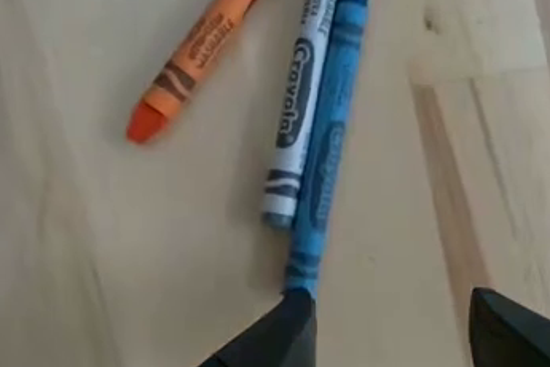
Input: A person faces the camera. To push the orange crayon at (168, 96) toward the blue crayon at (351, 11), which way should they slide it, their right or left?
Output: Left.
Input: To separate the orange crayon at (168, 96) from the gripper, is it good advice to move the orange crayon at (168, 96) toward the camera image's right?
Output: No.
